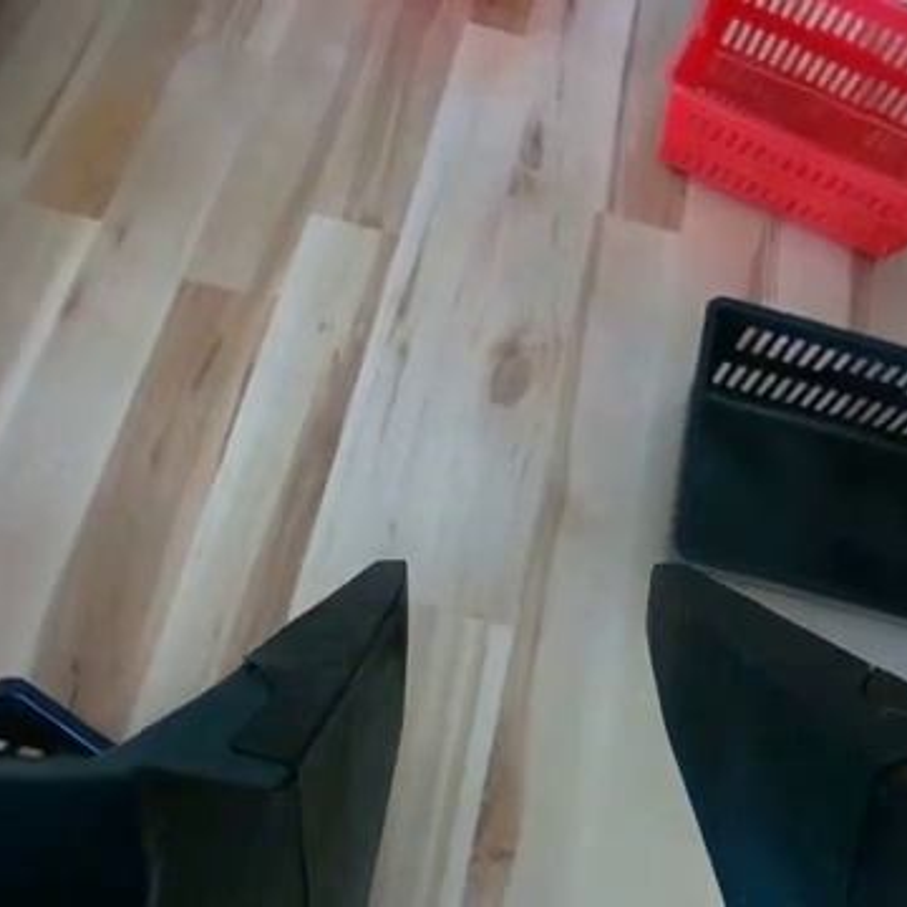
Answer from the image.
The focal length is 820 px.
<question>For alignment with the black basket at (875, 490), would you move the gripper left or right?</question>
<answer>right</answer>
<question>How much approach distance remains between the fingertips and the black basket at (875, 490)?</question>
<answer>25 cm</answer>
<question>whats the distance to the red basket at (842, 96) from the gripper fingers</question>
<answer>44 cm</answer>
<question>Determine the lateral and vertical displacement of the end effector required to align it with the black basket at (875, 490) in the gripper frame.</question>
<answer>17 cm to the right, 8 cm down</answer>
